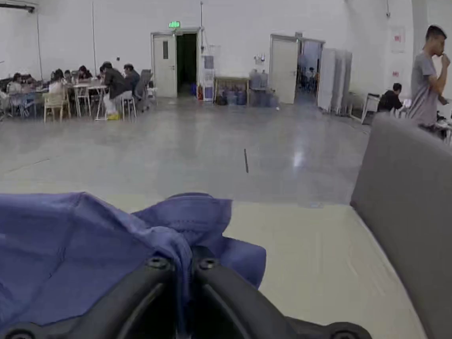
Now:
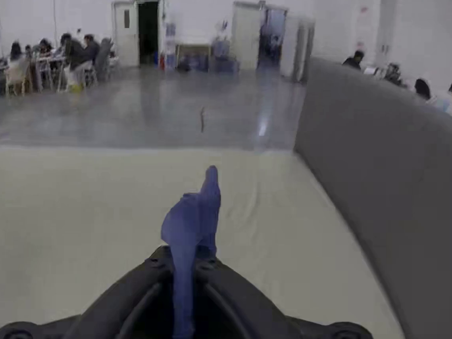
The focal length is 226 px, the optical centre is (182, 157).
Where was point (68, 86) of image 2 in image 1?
[106, 114]
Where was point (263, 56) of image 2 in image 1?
[299, 89]
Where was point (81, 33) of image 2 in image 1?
[120, 63]
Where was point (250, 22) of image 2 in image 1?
[287, 54]
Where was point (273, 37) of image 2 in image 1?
[308, 68]
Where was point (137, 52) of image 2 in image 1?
[175, 83]
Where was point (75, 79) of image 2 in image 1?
[114, 108]
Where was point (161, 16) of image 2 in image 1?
[199, 48]
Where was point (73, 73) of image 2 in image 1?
[112, 102]
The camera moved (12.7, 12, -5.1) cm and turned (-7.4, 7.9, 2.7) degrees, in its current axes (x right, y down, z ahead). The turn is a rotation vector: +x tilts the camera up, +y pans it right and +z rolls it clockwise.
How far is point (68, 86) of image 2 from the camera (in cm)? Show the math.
Same point in image 1: (106, 114)
Lens distortion: too large to triangulate
Depth by eye ≈ 427.6 cm
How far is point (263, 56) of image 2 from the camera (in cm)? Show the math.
Same point in image 1: (299, 89)
Lens distortion: too large to triangulate
Depth by eye ≈ 651.7 cm
